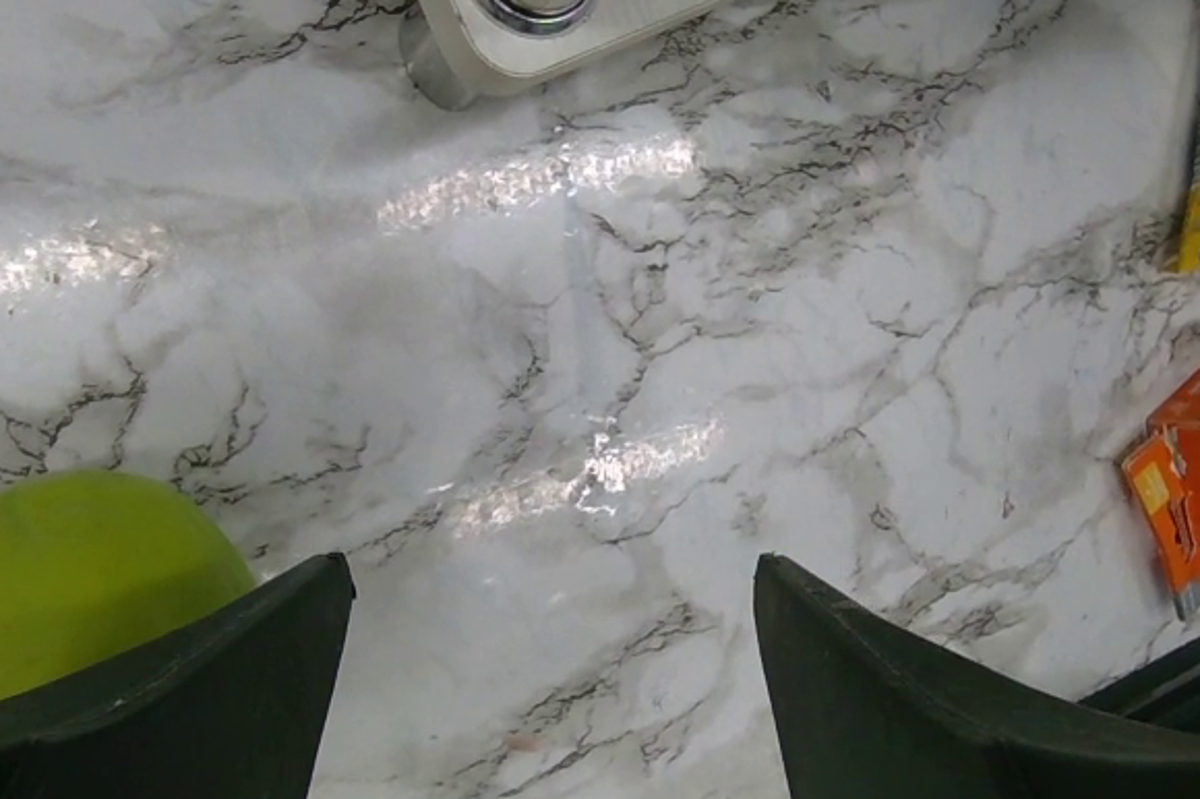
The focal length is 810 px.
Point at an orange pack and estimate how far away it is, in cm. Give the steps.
Pixel: (1182, 472)
Opposite edges: (1181, 388), (1181, 615)
Apparent size = 615 − 388 = 227 px
Real size ≈ 10.7 cm
Depth = focal length × real size ÷ apparent size = 810 × 10.7 ÷ 227 = 38.2 cm
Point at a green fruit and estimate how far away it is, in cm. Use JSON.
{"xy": [73, 568], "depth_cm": 14.8}
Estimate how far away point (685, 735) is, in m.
0.283
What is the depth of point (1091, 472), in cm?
35.1
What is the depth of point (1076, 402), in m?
0.339
